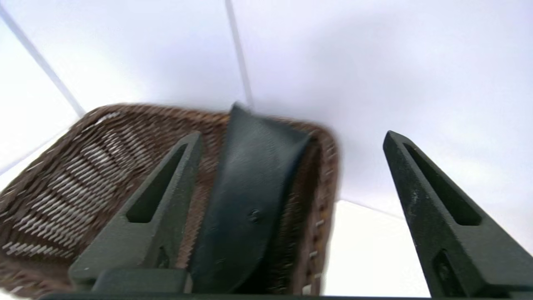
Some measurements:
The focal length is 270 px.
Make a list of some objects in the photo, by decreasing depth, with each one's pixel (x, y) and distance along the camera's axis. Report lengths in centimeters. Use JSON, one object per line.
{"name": "brown wicker basket", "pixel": [56, 207], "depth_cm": 27.9}
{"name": "black leather case", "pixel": [260, 157], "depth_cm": 21.7}

